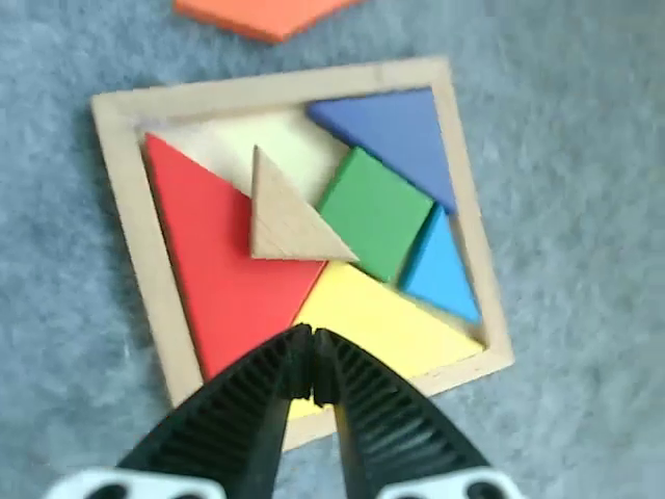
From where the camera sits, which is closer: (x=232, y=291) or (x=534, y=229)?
(x=232, y=291)

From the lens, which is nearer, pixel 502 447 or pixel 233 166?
pixel 233 166

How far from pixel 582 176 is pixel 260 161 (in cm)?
14.7

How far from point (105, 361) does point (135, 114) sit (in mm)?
77

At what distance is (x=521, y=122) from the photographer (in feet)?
0.66

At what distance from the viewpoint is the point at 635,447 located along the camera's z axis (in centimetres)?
21.5

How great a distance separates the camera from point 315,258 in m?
0.16

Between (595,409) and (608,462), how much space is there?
25 mm

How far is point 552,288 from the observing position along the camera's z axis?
0.670ft

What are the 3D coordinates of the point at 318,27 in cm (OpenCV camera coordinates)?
(-1.0, -8.0, 17.0)

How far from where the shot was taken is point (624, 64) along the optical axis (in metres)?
0.22

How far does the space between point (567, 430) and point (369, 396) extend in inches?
5.75

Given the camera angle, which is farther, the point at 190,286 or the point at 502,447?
the point at 502,447

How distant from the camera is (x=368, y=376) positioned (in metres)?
0.10

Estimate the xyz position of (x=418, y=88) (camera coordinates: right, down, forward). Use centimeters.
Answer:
(2.7, -6.0, 17.6)

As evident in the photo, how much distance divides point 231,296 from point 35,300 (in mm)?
57

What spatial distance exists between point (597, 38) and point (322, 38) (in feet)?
0.44

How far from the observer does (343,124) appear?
0.540 ft

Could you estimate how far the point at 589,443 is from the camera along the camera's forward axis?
0.678 ft

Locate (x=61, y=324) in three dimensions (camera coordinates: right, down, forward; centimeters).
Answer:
(-8.6, 2.3, 14.3)

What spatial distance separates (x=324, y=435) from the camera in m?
0.16
